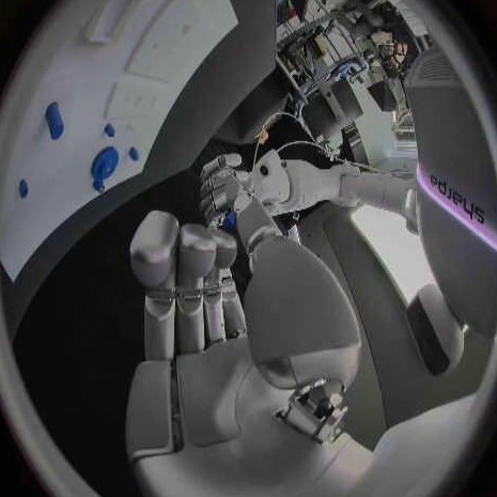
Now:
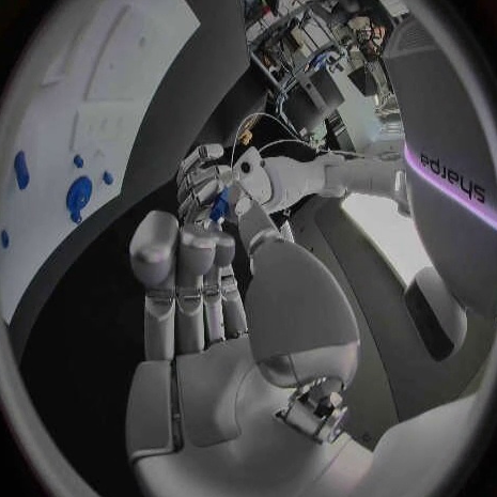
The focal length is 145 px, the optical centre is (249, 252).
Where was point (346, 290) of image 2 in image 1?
[349, 300]
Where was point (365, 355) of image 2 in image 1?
[361, 367]
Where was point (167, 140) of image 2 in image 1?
[192, 128]
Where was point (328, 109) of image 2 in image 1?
[346, 120]
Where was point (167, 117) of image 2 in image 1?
[196, 105]
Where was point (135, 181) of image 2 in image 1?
[157, 162]
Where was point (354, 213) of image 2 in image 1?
[362, 225]
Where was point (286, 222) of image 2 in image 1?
[295, 226]
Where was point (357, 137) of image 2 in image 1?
[372, 151]
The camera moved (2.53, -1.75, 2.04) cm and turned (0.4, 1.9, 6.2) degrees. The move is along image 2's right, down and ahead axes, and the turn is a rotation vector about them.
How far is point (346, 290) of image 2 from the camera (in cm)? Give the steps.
Match in image 1: (349, 300)
Lens distortion: too large to triangulate
Depth by eye ≈ 140.7 cm
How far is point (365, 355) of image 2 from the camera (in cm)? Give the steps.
Match in image 1: (361, 367)
Lens distortion: too large to triangulate
Depth by eye ≈ 96.3 cm
